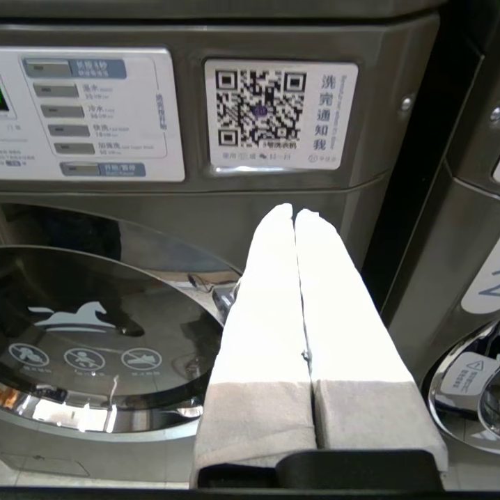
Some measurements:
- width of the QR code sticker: 5.8 cm.
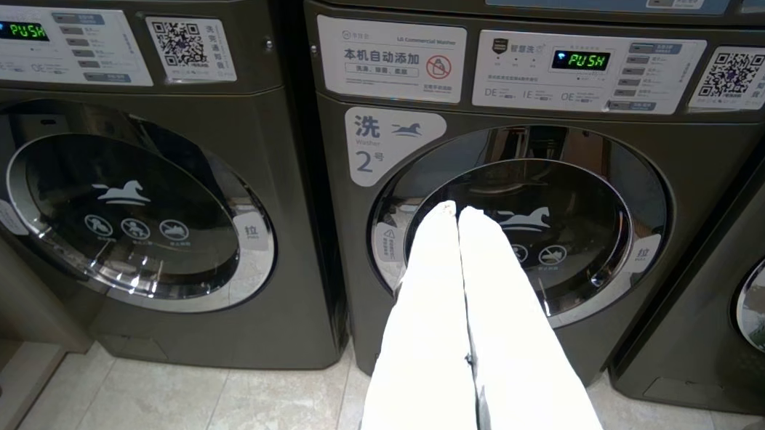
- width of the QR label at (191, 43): 9.6 cm.
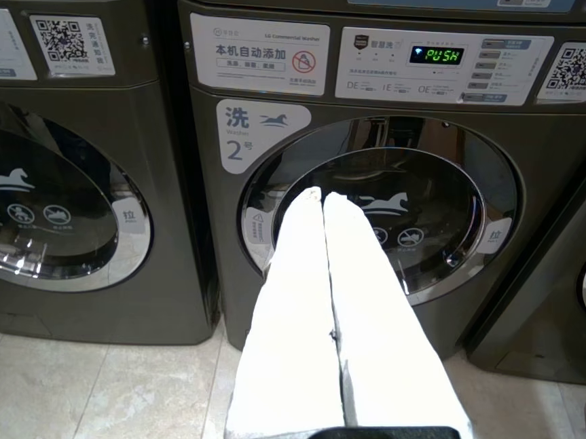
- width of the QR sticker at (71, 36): 9.6 cm.
